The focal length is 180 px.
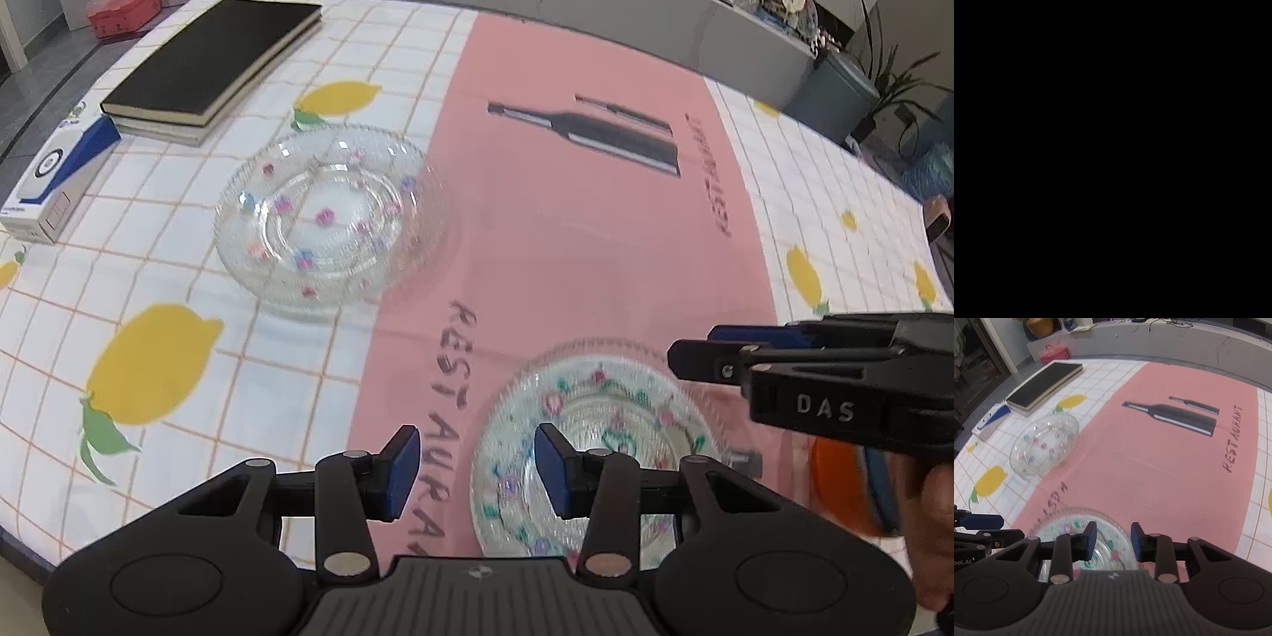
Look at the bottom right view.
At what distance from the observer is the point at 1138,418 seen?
0.310 meters

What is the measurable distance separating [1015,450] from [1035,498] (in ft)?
0.438

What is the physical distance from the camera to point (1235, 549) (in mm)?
171

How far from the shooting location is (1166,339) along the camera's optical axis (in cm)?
105.4

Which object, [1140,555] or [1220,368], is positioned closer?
[1140,555]

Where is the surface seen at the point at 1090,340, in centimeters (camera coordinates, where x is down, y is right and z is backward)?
(-127.0, -20.7, -135.7)

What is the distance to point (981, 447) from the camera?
40.1 centimetres

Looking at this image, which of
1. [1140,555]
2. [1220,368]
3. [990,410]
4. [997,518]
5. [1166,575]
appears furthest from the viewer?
[1220,368]

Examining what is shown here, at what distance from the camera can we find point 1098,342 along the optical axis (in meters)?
1.349

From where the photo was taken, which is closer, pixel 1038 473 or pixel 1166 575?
pixel 1166 575

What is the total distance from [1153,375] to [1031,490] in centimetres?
36.3

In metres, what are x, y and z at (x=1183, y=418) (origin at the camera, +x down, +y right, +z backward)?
(-0.102, 0.122, -0.290)

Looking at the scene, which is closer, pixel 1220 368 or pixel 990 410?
pixel 990 410

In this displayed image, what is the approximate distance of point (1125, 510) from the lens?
0.757ft

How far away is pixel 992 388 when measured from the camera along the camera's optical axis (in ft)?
6.054

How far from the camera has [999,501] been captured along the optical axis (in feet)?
0.943

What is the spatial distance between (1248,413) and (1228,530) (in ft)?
0.783

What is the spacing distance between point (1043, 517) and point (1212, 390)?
40.0 cm

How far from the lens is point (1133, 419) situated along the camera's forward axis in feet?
1.023

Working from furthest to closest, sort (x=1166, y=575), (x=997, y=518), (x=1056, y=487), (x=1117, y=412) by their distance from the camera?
(x=1117, y=412)
(x=1056, y=487)
(x=997, y=518)
(x=1166, y=575)

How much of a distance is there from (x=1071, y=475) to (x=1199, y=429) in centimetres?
21.7

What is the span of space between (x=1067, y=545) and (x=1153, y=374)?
0.429m

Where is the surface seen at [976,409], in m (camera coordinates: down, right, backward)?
(-0.855, -1.691, -1.695)
